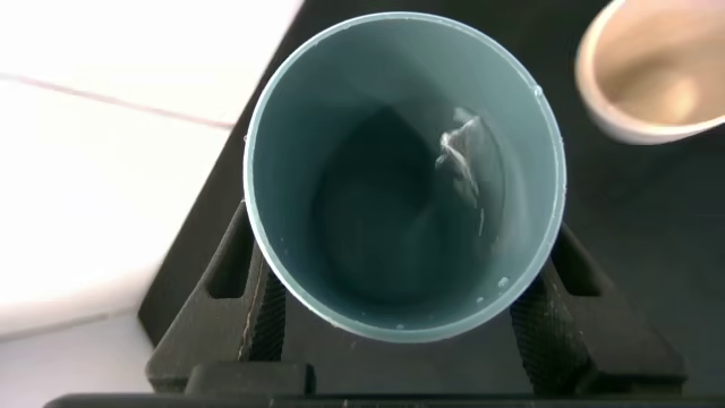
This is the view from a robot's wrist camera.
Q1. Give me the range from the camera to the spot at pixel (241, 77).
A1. Approximately 0.455 m.

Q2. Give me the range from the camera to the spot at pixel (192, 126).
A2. Approximately 0.457 m.

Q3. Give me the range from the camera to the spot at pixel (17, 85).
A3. Approximately 0.325 m.

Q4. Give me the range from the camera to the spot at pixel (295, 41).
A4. Approximately 0.434 m.

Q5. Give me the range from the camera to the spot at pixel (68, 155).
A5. Approximately 0.392 m.

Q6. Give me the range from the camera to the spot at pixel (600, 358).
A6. Approximately 0.067 m.

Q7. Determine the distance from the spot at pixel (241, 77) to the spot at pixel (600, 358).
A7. Best guess: 0.468 m.

